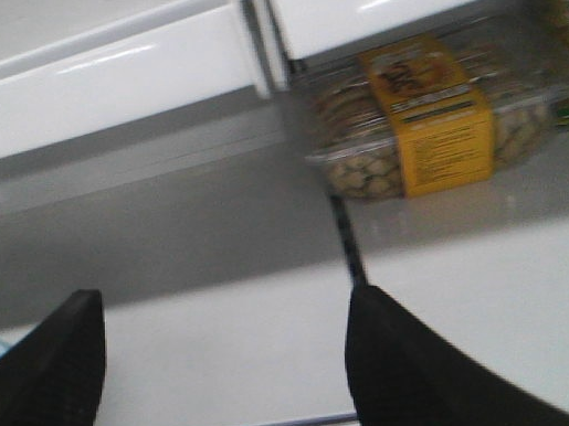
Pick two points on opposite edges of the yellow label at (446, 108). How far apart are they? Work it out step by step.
True size ≈ 7.3 cm
Edge pixels: (392, 126), (483, 96)
Apparent size = √((483 − 392)² + (126 − 96)²) = 96 px
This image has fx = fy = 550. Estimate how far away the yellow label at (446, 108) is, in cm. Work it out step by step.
Distance from the camera = focal length × true size / apparent size = 550 × 7.3 / 96 = 41.8 cm
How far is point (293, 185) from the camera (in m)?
0.58
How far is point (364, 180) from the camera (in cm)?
49.1
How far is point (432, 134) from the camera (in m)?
0.43
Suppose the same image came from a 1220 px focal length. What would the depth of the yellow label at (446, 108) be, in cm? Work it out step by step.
Distance from the camera = focal length × true size / apparent size = 1220 × 7.3 / 96 = 92.8 cm
